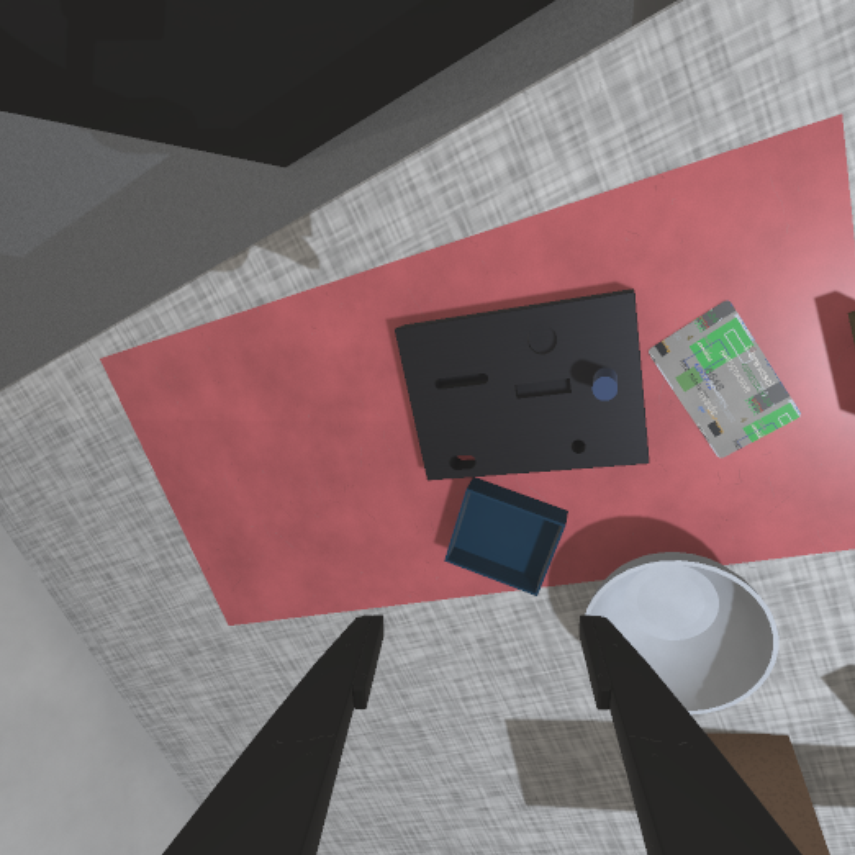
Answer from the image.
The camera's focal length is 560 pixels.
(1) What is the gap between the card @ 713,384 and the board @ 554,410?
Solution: about 5 millimetres
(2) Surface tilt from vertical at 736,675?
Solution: about 20°
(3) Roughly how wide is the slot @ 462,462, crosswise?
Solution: about 10 millimetres
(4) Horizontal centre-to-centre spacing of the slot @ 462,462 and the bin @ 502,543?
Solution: about 65 millimetres
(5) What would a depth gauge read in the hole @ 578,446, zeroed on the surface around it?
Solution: about 13 millimetres
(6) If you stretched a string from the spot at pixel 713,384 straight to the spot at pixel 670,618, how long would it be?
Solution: about 173 millimetres
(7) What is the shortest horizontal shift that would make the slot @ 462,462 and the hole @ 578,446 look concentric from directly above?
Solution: about 79 millimetres
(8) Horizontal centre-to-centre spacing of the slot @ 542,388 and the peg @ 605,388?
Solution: about 39 millimetres
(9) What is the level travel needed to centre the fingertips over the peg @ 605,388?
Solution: about 23 millimetres
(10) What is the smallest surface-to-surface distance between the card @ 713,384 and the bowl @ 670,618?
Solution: about 64 millimetres
